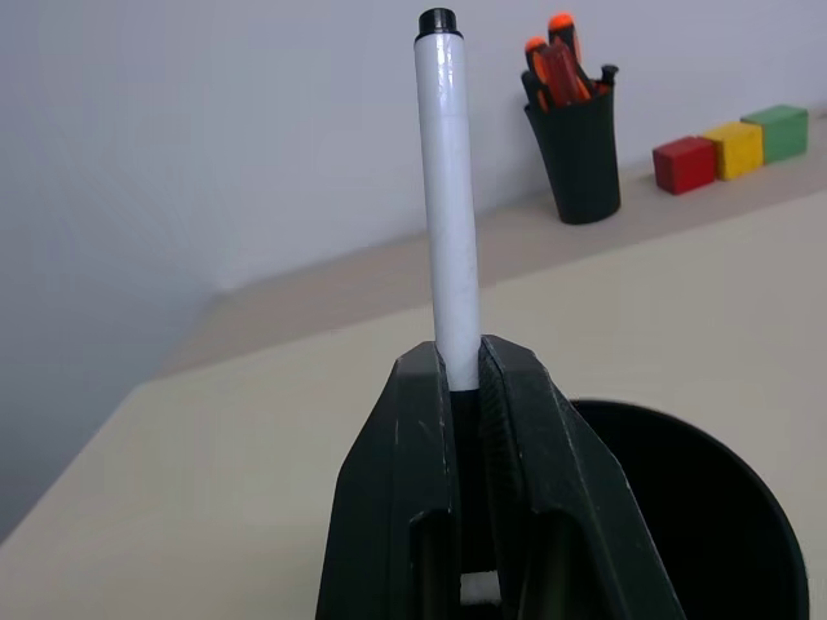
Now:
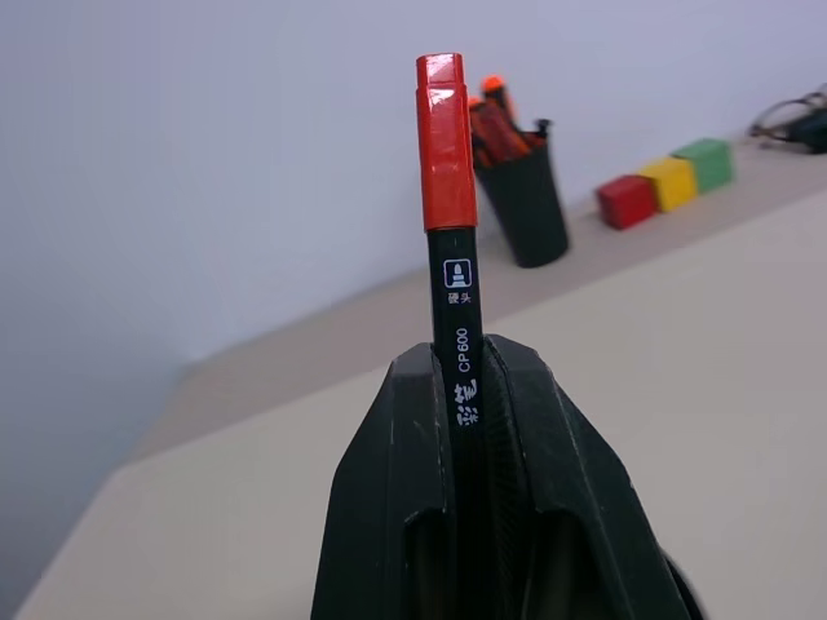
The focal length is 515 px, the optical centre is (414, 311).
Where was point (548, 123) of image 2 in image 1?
[616, 70]
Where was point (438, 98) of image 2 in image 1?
moved
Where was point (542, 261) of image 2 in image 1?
[588, 219]
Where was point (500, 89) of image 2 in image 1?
[570, 28]
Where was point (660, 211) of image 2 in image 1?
[721, 178]
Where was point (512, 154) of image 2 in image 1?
[573, 99]
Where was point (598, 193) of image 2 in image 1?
[656, 152]
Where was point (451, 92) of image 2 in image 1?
moved
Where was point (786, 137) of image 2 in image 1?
out of view
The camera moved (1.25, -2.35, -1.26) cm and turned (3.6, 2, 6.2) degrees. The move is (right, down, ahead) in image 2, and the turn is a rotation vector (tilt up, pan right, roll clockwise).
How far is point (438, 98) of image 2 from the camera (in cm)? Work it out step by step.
In image 1: it moved, so can't triangulate
Estimated depth ≈ 10.1 cm
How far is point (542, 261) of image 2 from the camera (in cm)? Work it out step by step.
In image 1: (588, 219)
Lens distortion: small
Without the rotation = (588, 219) rotated by (-3.6, -2, -6.2) degrees = (558, 236)
Parallax in y = 236 − 261 = -25 px
Pixels from centre = 236 − 311 = -75 px
Depth = (focal length × move down − pixels from centre × move ahead) ÷ parallax = (515 × (-2.35) − (-75) × (-1.26)) ÷ (-25) = (-1210.25 − 94.5) ÷ (-25) = -1304.75 ÷ (-25) = 52.2 cm
